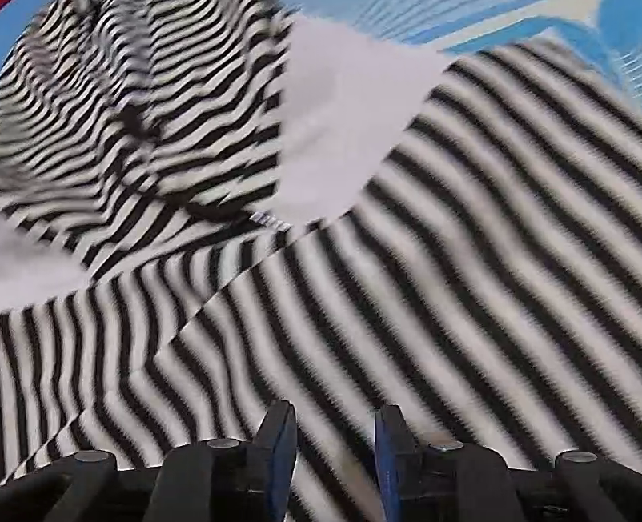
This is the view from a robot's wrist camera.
> What's the distance between point (294, 147) and point (488, 73)?
a: 2.3 centimeters b: 4.9 centimeters c: 22.1 centimeters d: 10.5 centimeters
d
> What depth does the camera see point (359, 14) at?
a: 127.0 centimeters b: 244.8 centimeters c: 34.2 centimeters d: 65.9 centimeters
c
> Estimate depth: point (145, 79).
a: 37.6 centimeters b: 24.9 centimeters
a
> Quick one: depth of point (488, 73)?
a: 24.3 centimeters b: 36.6 centimeters
a
